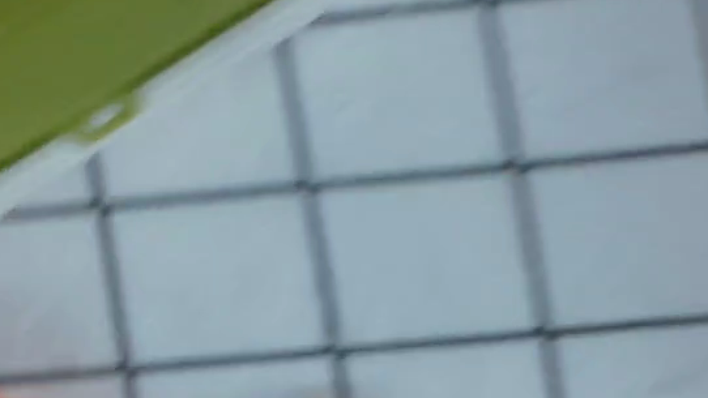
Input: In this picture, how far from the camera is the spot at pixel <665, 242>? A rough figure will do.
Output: approx. 26 centimetres
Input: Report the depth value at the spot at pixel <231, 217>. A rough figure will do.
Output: approx. 27 centimetres
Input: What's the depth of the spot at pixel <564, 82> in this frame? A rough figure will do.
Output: approx. 27 centimetres
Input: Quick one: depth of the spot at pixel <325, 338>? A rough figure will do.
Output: approx. 26 centimetres
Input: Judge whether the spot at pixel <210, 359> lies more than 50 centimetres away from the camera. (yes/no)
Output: no
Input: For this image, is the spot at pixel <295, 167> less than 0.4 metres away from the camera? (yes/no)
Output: yes
